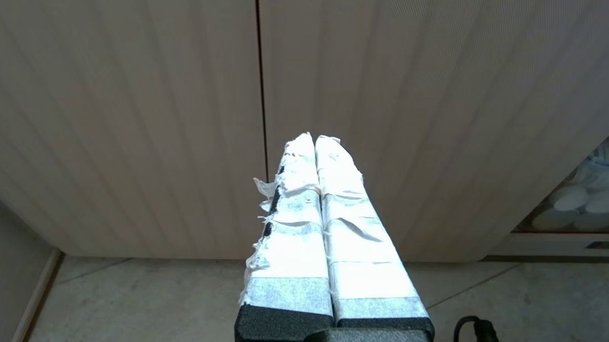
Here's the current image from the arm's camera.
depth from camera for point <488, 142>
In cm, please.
47.0 cm
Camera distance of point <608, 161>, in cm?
61.5 cm
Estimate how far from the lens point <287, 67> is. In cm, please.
36.9 cm
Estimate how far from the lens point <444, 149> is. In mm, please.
480 mm
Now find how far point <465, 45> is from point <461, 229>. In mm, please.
393 mm
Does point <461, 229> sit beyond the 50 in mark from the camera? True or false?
False
